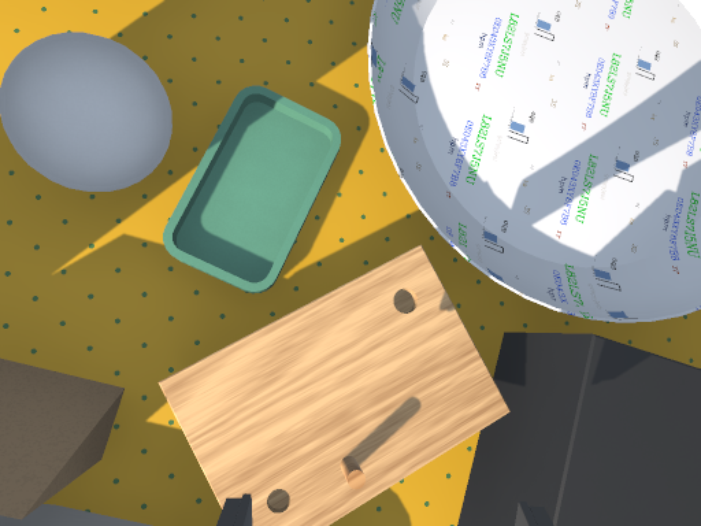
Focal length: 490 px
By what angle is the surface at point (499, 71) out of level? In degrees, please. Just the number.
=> 0
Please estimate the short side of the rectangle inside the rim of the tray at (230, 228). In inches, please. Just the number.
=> 1.7
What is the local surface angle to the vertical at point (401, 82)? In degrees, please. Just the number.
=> 55
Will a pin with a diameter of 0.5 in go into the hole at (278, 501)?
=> nope
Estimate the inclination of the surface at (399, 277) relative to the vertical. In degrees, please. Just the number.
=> 90
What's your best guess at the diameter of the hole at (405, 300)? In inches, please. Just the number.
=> 0.4
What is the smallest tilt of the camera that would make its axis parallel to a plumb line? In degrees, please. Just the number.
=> 11
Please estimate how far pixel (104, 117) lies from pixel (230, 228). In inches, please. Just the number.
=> 2.6
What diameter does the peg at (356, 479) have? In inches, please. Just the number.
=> 0.2
